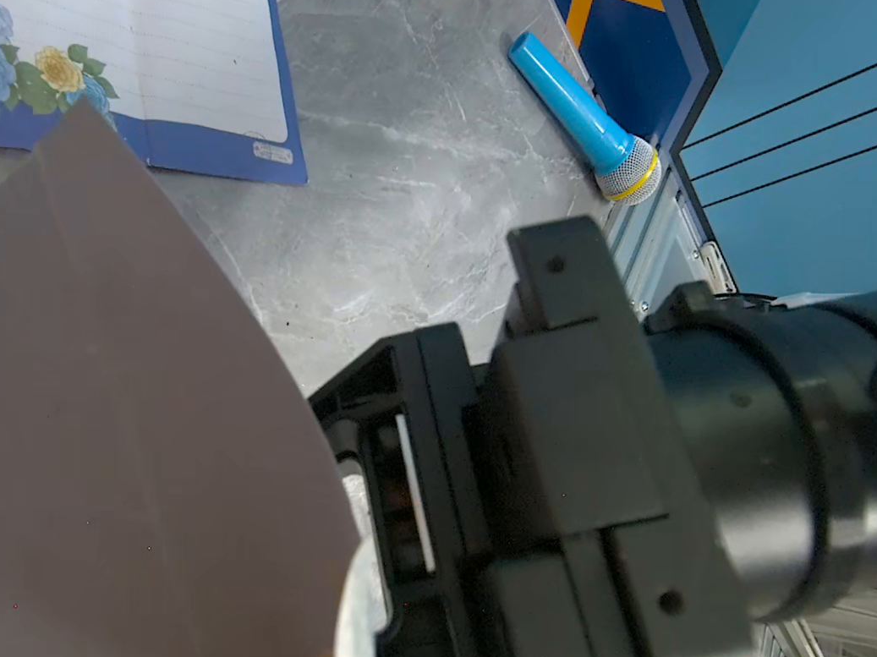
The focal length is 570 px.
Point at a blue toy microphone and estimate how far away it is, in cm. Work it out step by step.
Position in the image: (624, 158)
Edge pixels: (536, 38), (647, 198)
Size in the image = √((647 − 536)² + (198 − 38)²) = 195 px
Actual size ≈ 15.9 cm
Depth = focal length × actual size / size in the image = 570 × 15.9 / 195 = 46.5 cm
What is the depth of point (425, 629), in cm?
10.0
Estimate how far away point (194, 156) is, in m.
0.28
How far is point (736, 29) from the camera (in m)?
0.52
